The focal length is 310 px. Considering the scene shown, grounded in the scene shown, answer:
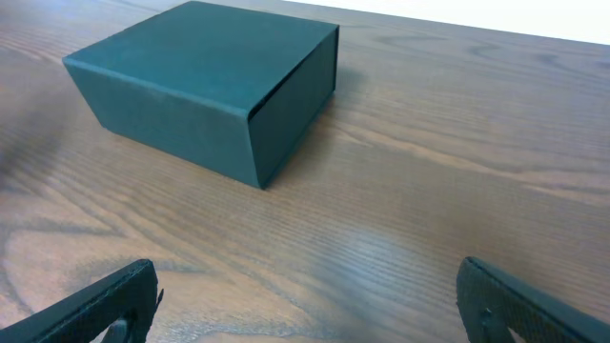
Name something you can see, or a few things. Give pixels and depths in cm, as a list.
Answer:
- box (210, 81): 24.5 cm

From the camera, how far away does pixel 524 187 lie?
280 mm

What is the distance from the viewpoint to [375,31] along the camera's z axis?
1.637 feet

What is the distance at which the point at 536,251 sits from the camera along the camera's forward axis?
0.778ft

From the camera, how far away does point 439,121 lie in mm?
345

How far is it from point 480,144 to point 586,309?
164mm

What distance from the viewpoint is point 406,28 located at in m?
0.507

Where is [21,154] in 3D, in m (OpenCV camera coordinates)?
(-0.296, -0.016, 0.322)

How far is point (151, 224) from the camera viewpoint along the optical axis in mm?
262

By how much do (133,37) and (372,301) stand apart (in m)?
0.322

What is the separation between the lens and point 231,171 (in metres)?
0.280

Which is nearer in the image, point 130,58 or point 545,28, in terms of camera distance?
point 130,58

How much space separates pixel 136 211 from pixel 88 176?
0.247ft

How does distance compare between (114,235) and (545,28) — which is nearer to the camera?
(114,235)

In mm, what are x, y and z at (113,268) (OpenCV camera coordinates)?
(-145, 76, 236)

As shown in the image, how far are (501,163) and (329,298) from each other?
21.8 cm

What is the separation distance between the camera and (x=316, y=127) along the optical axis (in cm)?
34.3

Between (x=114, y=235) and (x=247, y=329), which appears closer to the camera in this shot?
(x=247, y=329)
